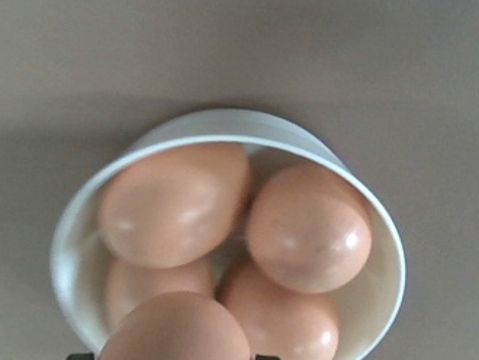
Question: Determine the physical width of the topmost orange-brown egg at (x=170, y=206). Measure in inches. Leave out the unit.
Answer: 2.0

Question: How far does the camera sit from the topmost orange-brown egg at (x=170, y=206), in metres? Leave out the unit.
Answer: 0.171

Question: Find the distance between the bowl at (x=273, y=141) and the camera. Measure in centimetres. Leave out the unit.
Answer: 16.8

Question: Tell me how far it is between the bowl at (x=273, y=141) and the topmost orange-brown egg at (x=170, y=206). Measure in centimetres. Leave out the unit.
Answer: 3.7

